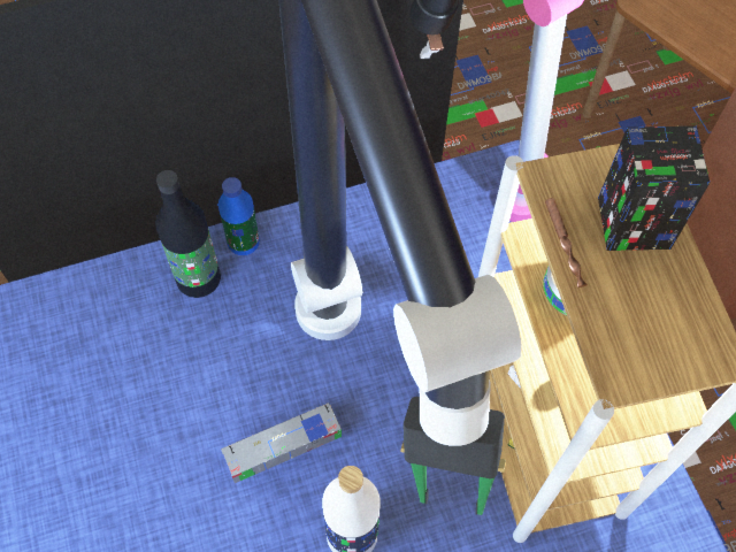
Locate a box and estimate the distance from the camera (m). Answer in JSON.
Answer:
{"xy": [652, 188], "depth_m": 0.909}

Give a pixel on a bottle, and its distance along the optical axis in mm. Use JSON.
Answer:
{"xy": [351, 512], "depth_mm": 1205}

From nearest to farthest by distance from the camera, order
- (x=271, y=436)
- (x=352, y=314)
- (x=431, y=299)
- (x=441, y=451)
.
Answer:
(x=431, y=299)
(x=441, y=451)
(x=271, y=436)
(x=352, y=314)

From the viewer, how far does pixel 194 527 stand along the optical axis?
4.640 ft

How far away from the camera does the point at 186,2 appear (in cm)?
162.9

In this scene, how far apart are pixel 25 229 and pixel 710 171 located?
156.3 centimetres

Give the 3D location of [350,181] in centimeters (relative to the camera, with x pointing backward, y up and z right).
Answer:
(-228.2, 22.8, -4.3)

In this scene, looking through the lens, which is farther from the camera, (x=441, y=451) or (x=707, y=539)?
(x=707, y=539)

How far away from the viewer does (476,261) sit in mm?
1631

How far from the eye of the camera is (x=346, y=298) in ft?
4.821

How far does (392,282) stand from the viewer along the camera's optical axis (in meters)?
1.611

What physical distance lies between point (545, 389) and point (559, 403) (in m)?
0.151

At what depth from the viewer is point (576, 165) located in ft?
3.502

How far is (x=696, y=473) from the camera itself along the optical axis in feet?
7.596

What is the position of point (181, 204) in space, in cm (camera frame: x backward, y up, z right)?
(-138.7, 10.5, -27.4)

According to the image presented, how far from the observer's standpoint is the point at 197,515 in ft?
4.667

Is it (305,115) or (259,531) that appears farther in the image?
(259,531)

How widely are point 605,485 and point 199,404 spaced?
63.1cm

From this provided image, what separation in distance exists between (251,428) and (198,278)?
0.842ft
